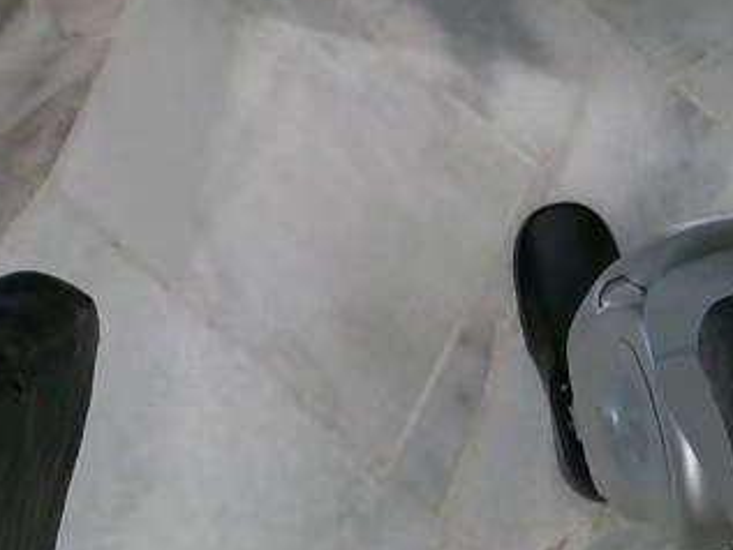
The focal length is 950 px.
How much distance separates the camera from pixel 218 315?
2.146 ft

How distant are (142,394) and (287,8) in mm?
291

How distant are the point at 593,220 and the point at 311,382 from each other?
217 mm

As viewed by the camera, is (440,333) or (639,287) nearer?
(639,287)

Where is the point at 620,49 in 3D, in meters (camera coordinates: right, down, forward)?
(0.168, -0.149, 0.618)

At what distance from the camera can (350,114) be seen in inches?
25.30

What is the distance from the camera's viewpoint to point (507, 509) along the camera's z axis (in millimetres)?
625

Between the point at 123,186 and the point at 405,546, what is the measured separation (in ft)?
1.050

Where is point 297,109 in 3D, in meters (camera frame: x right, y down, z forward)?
(-0.049, -0.115, 0.648)

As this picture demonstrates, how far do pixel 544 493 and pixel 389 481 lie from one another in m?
0.103

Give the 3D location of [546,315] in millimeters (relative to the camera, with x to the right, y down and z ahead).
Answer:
(112, 25, 585)

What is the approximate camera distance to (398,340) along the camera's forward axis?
63.6cm

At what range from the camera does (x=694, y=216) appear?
61.1 centimetres

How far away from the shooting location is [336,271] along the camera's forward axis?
64.3cm

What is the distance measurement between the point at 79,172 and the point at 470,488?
35.5 centimetres

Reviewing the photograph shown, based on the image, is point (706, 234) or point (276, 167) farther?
point (276, 167)

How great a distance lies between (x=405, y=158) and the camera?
637 mm

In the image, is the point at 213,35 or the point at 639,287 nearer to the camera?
the point at 639,287

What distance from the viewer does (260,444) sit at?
0.649 metres

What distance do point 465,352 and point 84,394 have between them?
541mm

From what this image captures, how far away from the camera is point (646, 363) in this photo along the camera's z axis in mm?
265
